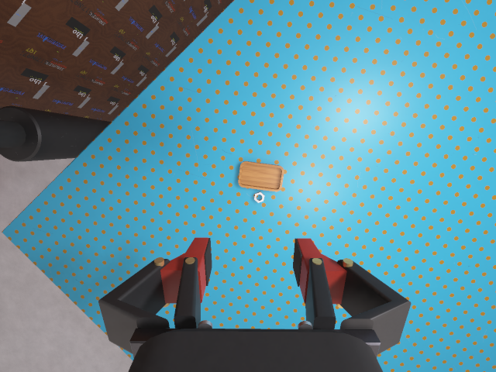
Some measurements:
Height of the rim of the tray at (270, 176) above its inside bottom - 0.008 metres
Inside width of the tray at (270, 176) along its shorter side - 0.036 metres
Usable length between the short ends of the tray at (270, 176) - 0.065 metres
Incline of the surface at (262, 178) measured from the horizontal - 0°
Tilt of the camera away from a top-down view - 10°
